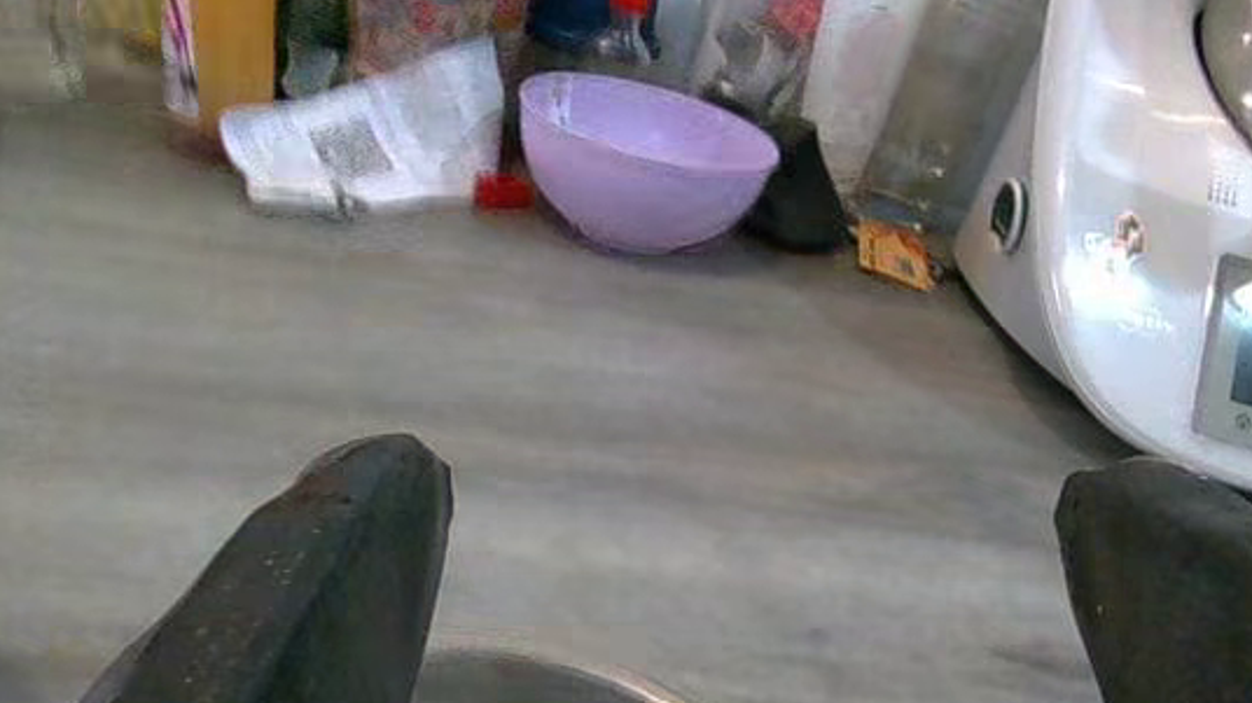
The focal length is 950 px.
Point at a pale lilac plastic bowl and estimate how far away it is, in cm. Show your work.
Location: (650, 169)
Endpoints: (524, 143), (758, 195)
Size in pixels = sqrt((758 - 524)**2 + (195 - 143)**2) = 240 px
Physical size ~ 12.4 cm
Depth = focal length * physical size / size in pixels = 950 * 12.4 / 240 = 49.1 cm
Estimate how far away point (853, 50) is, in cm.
57.3
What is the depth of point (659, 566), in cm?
30.7
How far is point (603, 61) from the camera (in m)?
0.564
